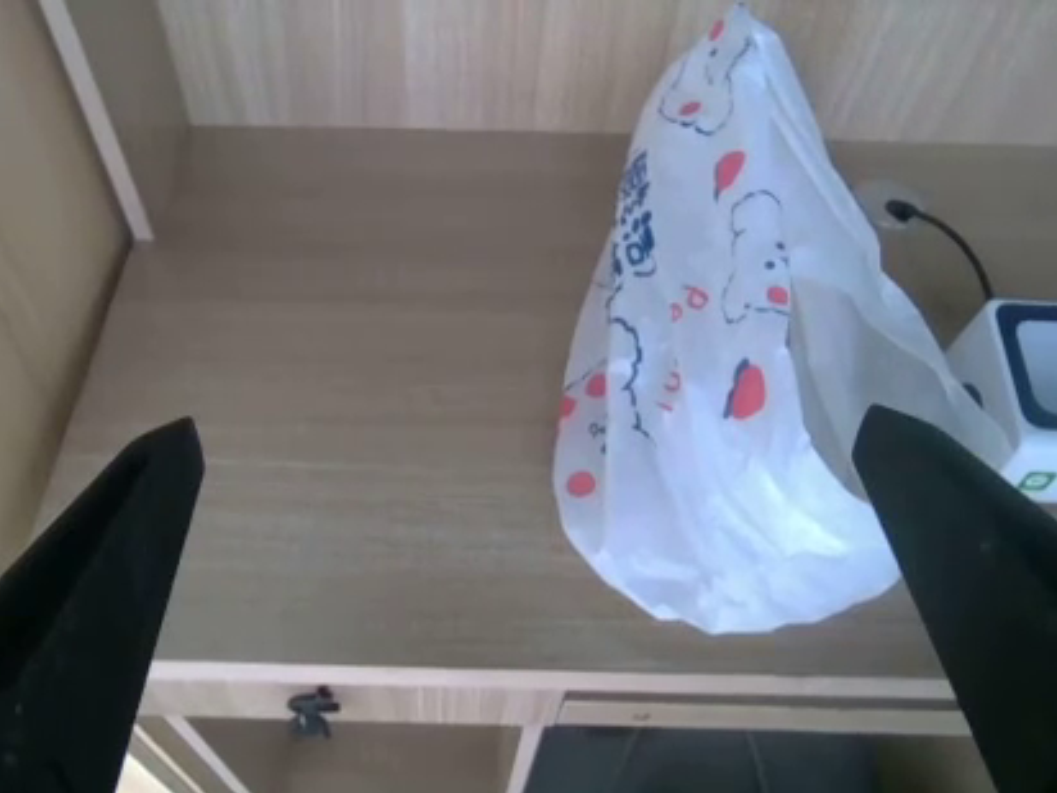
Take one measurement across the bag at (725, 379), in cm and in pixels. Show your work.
True size ≈ 27.3 cm
Endpoints: (619, 192), (853, 605)
Size in pixels = √((853 - 619)² + (605 - 192)²) = 475 px
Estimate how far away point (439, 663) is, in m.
0.456
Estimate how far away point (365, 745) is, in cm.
103.0
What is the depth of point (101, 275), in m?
0.603
